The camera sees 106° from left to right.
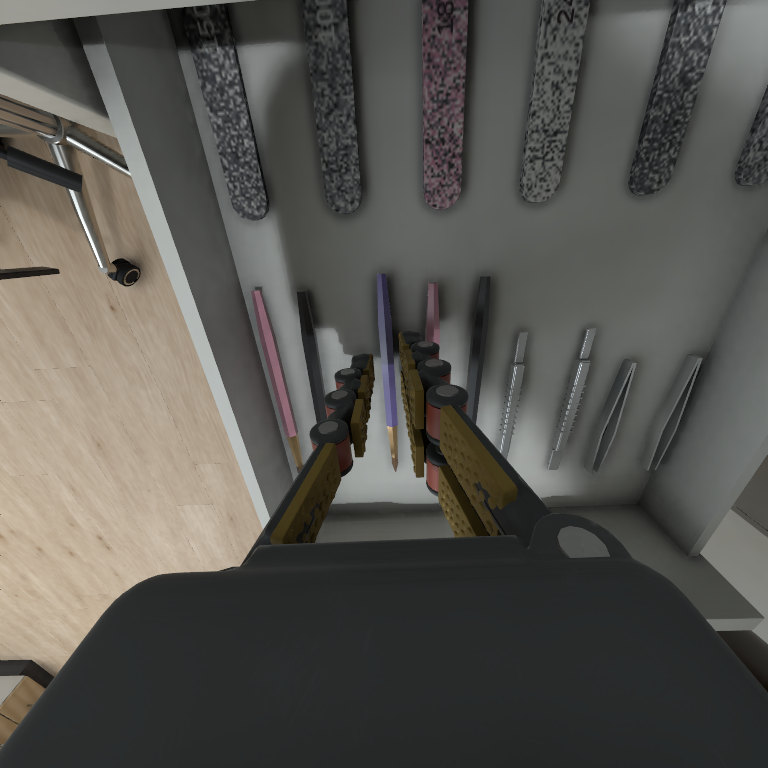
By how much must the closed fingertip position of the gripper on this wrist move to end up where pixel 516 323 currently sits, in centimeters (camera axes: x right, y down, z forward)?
(8.7, -3.7, 2.4)

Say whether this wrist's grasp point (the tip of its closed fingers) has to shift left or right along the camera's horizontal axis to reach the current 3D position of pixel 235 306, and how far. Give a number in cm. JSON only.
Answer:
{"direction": "left", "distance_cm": 9.3}

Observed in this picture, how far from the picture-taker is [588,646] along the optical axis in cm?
3.5

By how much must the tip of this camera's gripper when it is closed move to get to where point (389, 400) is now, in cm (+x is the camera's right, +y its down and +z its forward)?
(0.2, 1.5, 4.0)

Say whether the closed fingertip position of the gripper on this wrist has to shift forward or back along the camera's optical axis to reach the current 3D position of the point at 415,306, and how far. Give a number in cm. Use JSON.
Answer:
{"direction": "forward", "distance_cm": 1.9}

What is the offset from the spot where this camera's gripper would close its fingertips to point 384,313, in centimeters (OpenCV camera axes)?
(-0.2, -4.1, 1.2)

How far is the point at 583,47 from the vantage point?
134mm

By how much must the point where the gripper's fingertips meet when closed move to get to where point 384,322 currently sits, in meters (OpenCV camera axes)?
(-0.002, -0.036, 0.014)

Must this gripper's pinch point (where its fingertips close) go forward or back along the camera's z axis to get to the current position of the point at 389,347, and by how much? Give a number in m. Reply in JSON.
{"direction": "forward", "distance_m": 0.023}

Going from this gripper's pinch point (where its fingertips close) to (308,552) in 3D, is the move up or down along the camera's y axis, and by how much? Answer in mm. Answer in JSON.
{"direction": "down", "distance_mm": 35}

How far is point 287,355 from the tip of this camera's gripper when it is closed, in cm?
8.0

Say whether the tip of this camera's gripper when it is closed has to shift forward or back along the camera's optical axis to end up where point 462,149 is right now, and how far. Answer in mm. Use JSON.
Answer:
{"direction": "back", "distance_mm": 21}

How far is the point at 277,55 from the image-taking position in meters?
0.14

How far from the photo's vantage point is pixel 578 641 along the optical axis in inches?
1.41

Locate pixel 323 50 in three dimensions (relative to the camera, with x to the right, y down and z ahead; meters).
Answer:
(-0.028, -0.154, 0.132)

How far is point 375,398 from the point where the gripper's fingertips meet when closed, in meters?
0.05

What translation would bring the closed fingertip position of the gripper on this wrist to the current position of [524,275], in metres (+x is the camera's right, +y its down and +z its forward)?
(0.086, -0.065, 0.010)

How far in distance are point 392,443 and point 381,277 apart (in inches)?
4.92
